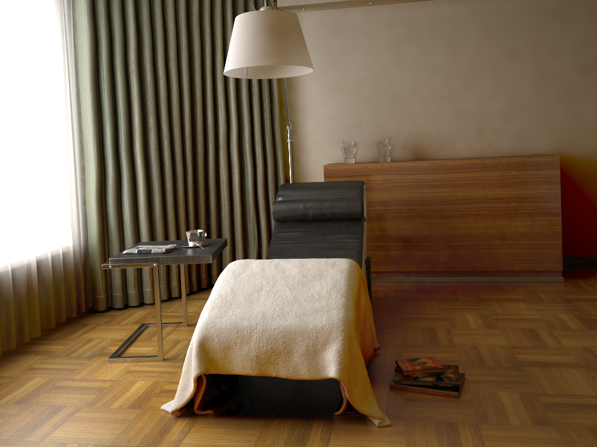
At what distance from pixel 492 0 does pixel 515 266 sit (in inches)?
81.0

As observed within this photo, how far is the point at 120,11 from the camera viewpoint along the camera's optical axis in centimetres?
347

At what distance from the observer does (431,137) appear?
4298 mm

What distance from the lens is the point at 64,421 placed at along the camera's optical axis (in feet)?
7.19

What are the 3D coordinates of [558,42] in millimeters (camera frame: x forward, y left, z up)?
(4029, -2007, 1389)

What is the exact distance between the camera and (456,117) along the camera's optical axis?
167 inches

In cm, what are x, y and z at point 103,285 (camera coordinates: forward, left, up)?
(362, 128, -41)

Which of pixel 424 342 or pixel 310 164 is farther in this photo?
pixel 310 164

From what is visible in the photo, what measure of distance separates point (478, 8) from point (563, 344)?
266 centimetres

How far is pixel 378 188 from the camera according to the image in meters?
3.99

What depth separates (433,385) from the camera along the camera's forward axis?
228 centimetres

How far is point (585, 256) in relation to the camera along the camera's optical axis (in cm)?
422

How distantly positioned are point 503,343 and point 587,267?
6.30 feet

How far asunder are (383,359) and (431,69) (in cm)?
254

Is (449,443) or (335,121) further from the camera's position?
(335,121)

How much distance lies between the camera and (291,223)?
135 inches

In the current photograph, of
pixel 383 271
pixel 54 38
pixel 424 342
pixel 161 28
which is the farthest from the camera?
pixel 383 271

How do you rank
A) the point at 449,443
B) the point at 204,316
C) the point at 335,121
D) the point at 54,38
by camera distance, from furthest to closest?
the point at 335,121 > the point at 54,38 > the point at 204,316 > the point at 449,443

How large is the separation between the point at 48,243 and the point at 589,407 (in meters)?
2.82

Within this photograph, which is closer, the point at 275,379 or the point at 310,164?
the point at 275,379

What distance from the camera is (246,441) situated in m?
1.97

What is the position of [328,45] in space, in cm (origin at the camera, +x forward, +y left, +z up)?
(434, -25, 147)

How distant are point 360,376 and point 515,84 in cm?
303
